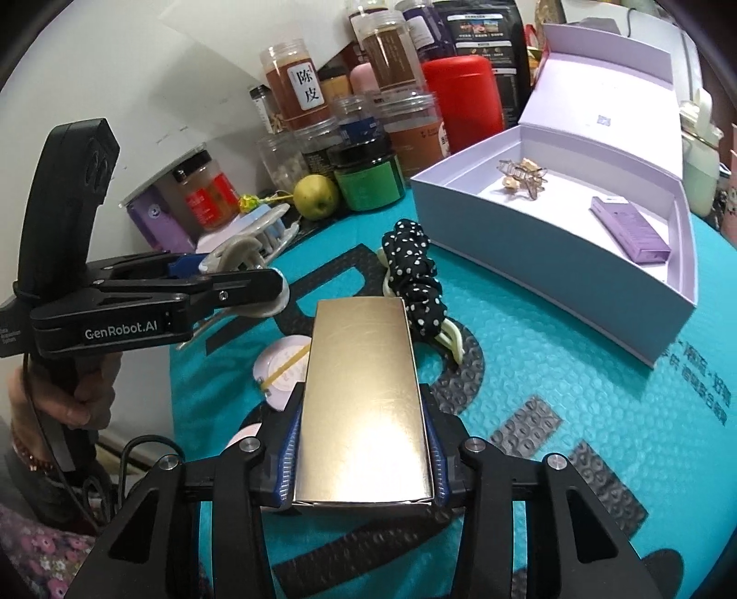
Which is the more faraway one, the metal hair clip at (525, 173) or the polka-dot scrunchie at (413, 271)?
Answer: The farther one is the metal hair clip.
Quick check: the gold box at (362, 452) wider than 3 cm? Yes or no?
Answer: yes
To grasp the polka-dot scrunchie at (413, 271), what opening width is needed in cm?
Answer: About 3.0 cm, judging by the image.
